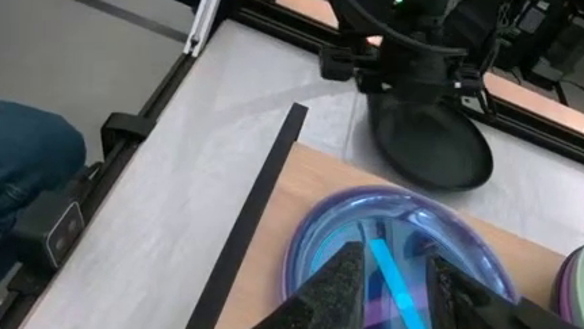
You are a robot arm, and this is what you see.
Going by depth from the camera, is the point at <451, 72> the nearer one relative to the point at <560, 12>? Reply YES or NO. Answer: YES
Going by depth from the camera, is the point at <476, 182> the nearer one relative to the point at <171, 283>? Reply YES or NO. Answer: NO
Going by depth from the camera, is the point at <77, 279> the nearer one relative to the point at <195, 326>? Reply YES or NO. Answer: NO
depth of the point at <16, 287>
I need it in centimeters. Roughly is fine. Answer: 36
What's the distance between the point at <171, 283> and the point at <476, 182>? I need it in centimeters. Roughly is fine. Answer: 40
